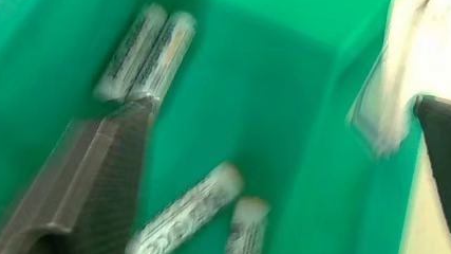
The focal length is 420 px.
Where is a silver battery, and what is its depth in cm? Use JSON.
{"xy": [116, 80], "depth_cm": 17.3}
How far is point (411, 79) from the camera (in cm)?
10.5
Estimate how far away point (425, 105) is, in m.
0.093
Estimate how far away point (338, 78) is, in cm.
19.5
